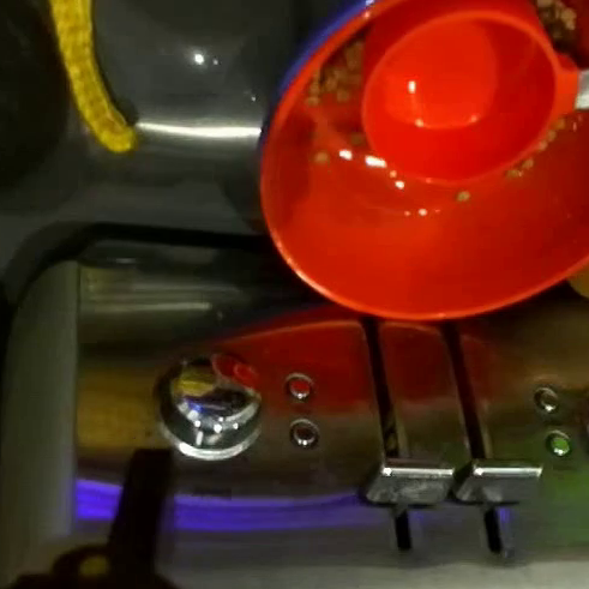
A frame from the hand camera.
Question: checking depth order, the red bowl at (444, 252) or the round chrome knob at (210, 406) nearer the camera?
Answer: the round chrome knob

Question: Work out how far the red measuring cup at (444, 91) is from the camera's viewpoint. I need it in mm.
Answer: around 303 millimeters

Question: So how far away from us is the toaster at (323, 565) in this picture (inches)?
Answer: around 11.2 inches

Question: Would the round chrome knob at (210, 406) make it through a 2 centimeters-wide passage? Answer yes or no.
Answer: no

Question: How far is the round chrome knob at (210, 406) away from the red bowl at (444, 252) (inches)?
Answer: around 4.7 inches

